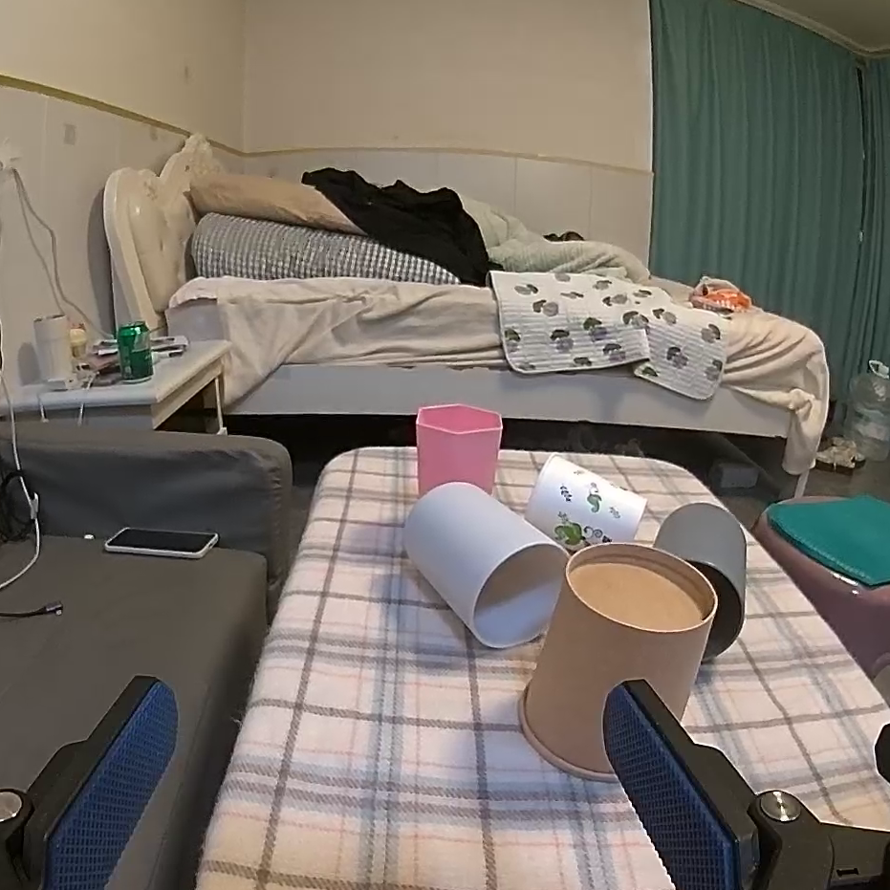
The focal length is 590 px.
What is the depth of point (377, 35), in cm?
219.2
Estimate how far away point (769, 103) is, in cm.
216.9
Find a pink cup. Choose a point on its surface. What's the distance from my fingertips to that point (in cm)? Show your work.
Where the fingertips would meet: pixel (387, 679), depth ≈ 13.1 cm
Pink cup: pixel (457, 446), depth ≈ 41.1 cm
Ahead = object depth − fingertip depth = 41.1 − 13.1 = 28.0 cm
Right of the fingertips ≈ 4.9 cm
Down from the fingertips ≈ -9.0 cm
Total distance = √(ahead² + right² + down²) = √(28.0² + 4.9² + (-9.0)²) = 29.8 cm
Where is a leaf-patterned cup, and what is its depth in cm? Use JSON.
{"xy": [583, 505], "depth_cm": 40.8}
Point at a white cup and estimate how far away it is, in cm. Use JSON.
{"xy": [488, 563], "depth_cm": 31.4}
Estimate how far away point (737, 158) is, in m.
2.366
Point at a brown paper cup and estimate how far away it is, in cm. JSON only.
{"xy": [610, 658], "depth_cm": 22.9}
